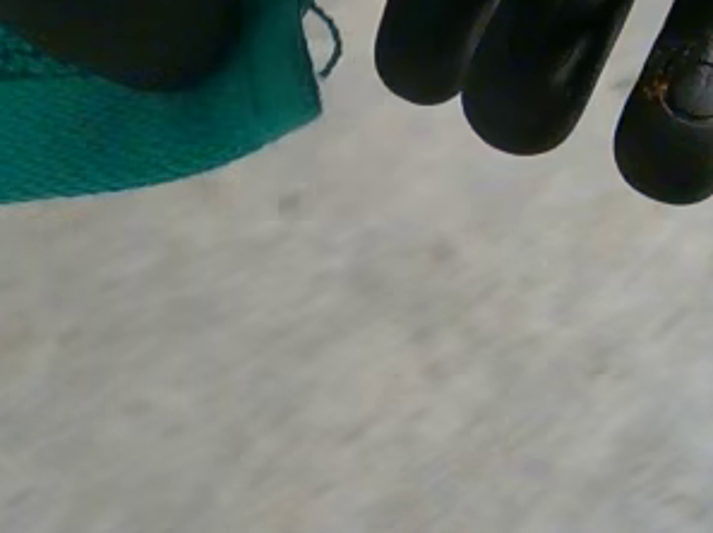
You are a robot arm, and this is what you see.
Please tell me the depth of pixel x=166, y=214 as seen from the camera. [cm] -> I'd say 57.5 centimetres.
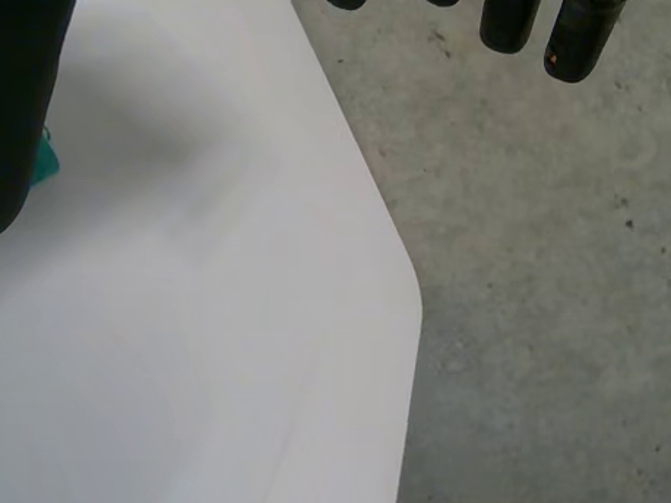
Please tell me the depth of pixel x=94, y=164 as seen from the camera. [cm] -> I'd say 22.2 centimetres.
